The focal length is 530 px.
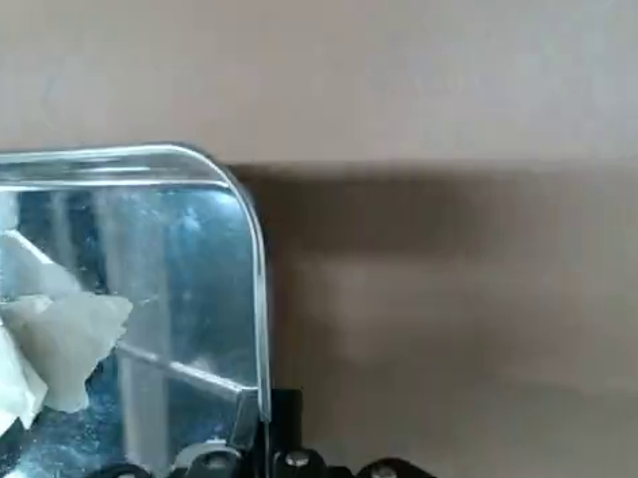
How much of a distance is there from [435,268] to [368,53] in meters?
0.076

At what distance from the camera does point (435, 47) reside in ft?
0.547

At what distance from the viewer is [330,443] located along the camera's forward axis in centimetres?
20.5

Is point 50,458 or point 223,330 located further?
point 50,458

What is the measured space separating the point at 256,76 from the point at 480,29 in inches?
3.06

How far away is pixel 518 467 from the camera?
183mm

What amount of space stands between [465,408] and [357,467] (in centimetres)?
5.0

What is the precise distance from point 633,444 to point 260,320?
0.126m

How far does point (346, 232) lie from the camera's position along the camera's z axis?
7.40 inches

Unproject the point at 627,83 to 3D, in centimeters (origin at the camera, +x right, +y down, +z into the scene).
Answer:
(8.9, -4.5, 15.2)

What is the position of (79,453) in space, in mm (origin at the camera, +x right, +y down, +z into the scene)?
(-94, 84, 203)

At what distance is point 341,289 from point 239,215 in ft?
0.168

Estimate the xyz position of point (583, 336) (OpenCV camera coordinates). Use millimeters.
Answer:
(84, 31, 168)

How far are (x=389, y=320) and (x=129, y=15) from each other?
15.4 cm

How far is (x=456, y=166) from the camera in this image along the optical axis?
0.171 meters

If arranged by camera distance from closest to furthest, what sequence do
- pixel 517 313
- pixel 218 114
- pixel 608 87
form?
pixel 608 87 < pixel 517 313 < pixel 218 114

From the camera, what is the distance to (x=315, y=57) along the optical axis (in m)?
0.180

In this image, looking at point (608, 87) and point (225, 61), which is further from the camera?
point (225, 61)

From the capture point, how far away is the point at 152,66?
201mm

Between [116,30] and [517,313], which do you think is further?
[116,30]

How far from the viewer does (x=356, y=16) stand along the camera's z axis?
6.80 inches

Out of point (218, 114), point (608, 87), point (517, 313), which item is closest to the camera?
point (608, 87)

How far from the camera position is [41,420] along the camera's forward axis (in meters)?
0.202
